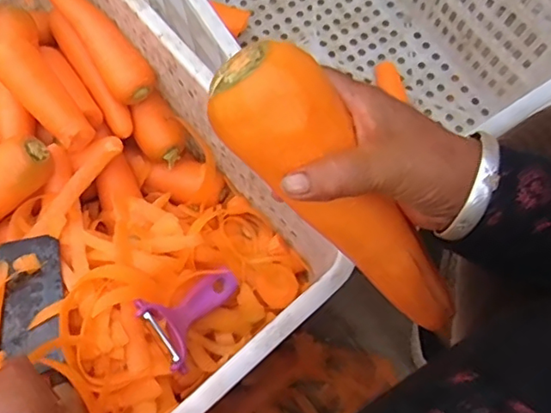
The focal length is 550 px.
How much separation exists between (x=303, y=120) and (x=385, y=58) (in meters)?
0.564

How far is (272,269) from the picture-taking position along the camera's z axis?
599mm

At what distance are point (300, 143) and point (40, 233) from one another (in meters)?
0.372

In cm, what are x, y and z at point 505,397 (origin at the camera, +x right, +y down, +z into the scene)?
(8.7, 7.1, 23.3)

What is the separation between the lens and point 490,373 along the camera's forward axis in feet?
0.805

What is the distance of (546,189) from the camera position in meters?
0.275

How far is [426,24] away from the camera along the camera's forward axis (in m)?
0.765

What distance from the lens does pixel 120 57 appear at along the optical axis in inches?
22.27

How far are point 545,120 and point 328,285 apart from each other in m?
0.192

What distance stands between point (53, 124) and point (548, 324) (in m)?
0.457

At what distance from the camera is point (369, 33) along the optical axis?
77.6 centimetres

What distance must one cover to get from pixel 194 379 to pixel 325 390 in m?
0.218

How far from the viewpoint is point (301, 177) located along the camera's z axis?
0.264m

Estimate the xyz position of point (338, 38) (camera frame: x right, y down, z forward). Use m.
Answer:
(0.088, -0.244, 0.776)

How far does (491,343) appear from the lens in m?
0.262

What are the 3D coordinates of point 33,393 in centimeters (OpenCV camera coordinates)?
(-17.0, 12.8, 38.7)

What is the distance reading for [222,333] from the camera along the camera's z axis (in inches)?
22.20
